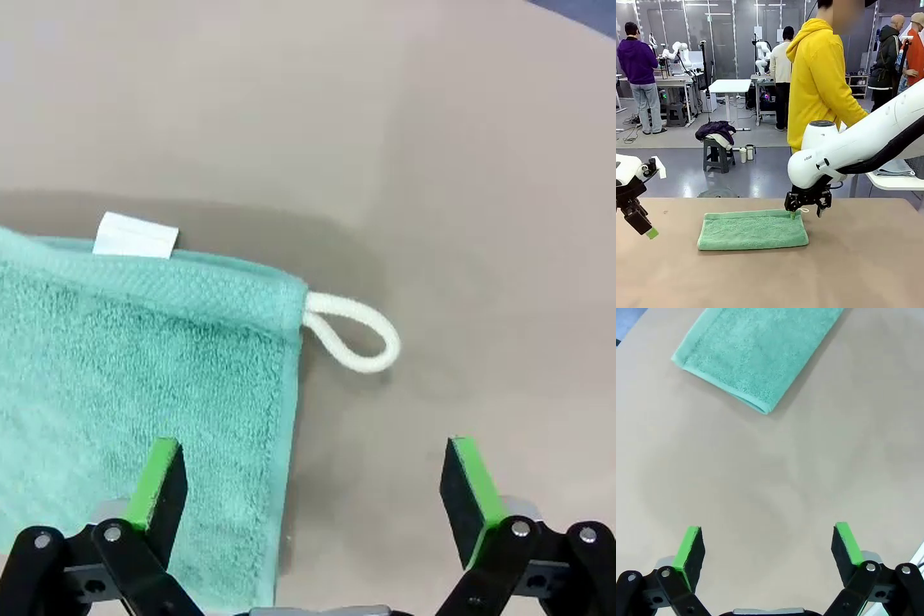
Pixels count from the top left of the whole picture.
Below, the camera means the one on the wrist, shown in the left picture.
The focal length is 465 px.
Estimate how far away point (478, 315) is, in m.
0.17
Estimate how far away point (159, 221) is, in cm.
16.3
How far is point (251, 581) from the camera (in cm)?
20.1
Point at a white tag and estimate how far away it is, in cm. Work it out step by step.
Position in the image: (137, 235)
Endpoints: (132, 255), (140, 220)
Apparent size = √((140 - 132)² + (255 - 220)²) = 36 px
True size ≈ 1.3 cm
Distance from the camera = focal length × true size / apparent size = 465 × 1.3 / 36 = 16.8 cm
